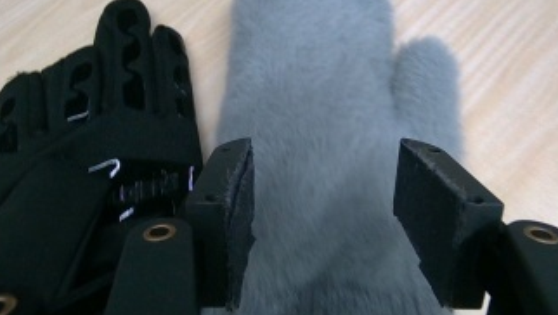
Camera-wise, the mitten near <316, 94> or point <415, 289>, which is closer?
Point <415, 289>
camera to the black perforated glove near <73, 153> distance pls
[cm]
14.8 centimetres
Which of point <134, 163> and point <451, 201> is the camera farther from?
Point <134, 163>
What's the as-the-crow-flies distance from point <77, 52> to the mitten near <316, 94>? [cm]
11.4 centimetres
Find the distance between point <77, 52> and the camera. [cm]
17.8 centimetres
From where this photo was taken, how far away is point <314, 80>? [cm]
16.6 centimetres
